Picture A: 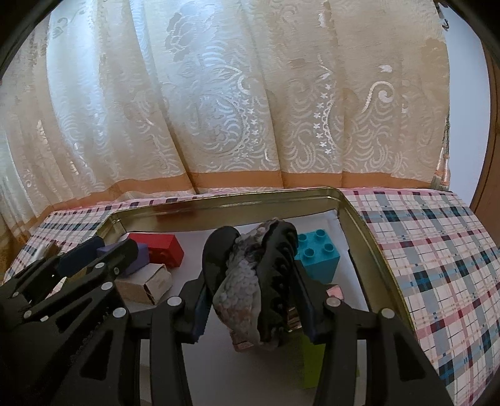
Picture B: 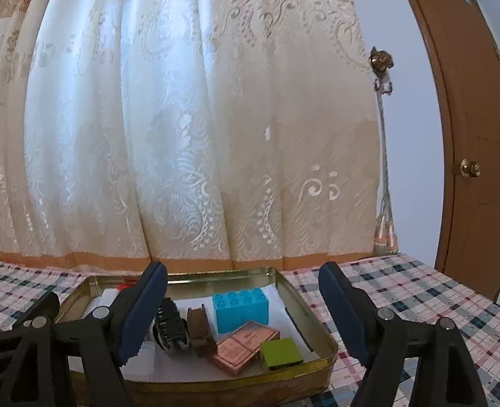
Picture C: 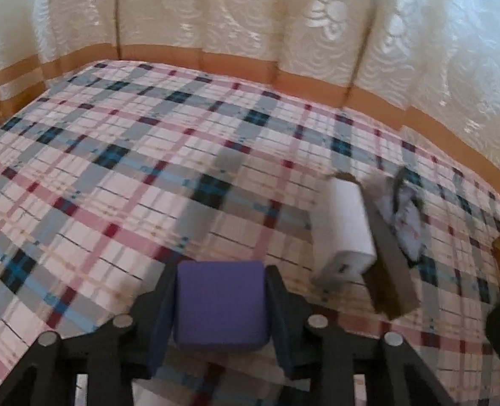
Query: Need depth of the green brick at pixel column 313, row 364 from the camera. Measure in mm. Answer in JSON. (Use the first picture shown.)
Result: {"estimate_mm": 80}
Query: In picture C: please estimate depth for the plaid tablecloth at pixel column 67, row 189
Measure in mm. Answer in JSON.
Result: {"estimate_mm": 146}
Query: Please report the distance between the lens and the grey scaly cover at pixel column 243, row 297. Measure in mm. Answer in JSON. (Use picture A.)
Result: {"estimate_mm": 82}
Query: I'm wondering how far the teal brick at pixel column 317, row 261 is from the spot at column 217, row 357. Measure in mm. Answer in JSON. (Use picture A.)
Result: {"estimate_mm": 104}
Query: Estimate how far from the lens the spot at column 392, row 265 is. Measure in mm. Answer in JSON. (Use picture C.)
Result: {"estimate_mm": 121}
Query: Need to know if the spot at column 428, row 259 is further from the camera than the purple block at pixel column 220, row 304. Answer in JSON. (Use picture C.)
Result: {"estimate": true}
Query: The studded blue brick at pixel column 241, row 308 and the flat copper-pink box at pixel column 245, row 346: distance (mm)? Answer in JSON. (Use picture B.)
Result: {"estimate_mm": 52}
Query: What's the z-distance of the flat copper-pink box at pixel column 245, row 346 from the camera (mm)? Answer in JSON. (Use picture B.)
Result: {"estimate_mm": 209}
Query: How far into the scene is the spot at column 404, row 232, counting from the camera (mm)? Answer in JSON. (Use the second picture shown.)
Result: {"estimate_mm": 520}
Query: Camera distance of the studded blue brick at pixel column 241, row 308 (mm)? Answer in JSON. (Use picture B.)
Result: {"estimate_mm": 254}
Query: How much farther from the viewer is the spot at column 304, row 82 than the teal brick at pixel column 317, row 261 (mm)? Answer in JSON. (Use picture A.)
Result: {"estimate_mm": 65}
